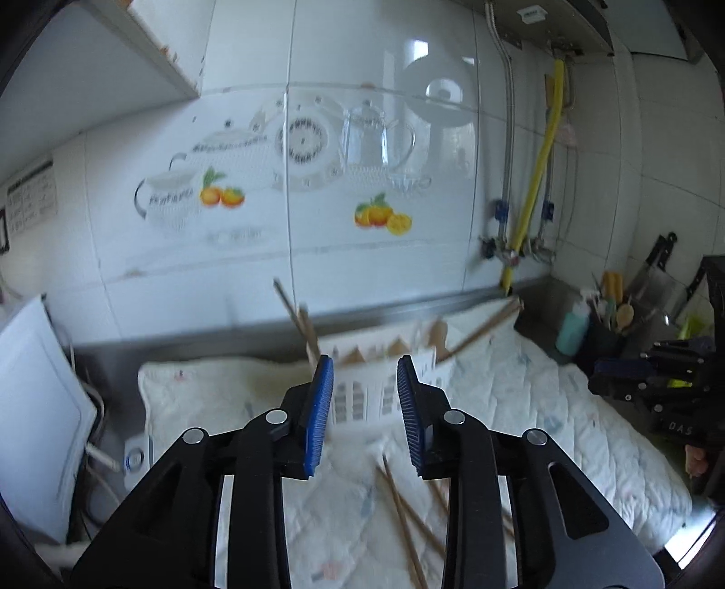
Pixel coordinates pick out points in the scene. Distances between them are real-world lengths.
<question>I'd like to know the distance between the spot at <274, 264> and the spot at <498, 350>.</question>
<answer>477 millimetres.</answer>
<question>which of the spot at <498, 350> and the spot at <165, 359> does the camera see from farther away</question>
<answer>The spot at <498, 350>.</answer>
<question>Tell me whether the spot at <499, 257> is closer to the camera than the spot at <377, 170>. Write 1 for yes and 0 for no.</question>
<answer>0</answer>
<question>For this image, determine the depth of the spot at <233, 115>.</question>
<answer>291 millimetres.</answer>
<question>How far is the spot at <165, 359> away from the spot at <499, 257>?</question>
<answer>634 millimetres.</answer>
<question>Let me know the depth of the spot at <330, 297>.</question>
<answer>458 millimetres.</answer>
